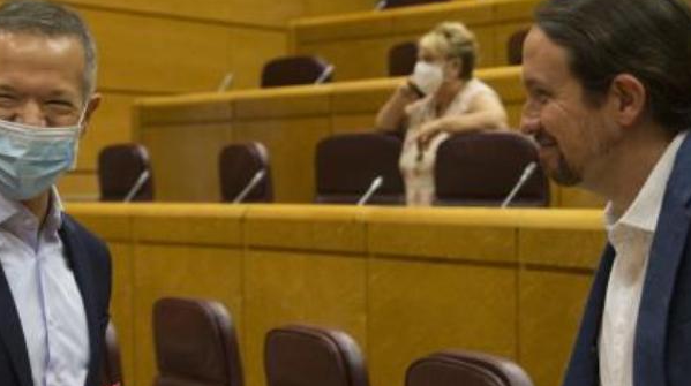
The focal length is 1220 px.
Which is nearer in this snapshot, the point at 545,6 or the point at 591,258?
the point at 545,6

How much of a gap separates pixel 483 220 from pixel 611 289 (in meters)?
1.66

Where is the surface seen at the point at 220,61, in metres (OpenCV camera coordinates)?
(-0.73, -0.77, 7.08)

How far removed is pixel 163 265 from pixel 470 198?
38.6 inches

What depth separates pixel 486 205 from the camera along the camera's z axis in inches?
142

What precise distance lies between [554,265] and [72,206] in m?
2.11

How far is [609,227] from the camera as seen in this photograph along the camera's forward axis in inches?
47.5

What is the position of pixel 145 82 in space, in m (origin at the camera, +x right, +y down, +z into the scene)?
(-1.10, -0.61, 6.64)

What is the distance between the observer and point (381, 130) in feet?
13.9

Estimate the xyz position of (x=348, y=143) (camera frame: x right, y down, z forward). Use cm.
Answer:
(1, -17, 428)

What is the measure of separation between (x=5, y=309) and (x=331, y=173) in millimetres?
3245

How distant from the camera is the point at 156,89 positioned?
6.70 metres

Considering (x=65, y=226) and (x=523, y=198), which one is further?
(x=523, y=198)

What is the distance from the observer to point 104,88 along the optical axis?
6.38m

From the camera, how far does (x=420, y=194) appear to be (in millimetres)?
3881

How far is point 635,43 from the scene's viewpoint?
3.72 feet

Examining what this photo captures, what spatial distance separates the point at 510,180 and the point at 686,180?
2.45m

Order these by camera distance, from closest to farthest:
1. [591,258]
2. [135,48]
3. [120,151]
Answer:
[591,258] → [120,151] → [135,48]

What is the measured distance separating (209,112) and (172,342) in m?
2.69

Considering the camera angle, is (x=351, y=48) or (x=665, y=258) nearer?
(x=665, y=258)

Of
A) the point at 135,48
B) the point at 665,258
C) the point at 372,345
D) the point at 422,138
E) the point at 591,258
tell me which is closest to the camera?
the point at 665,258

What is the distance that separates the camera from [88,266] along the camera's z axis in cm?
125

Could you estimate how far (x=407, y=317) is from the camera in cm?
307
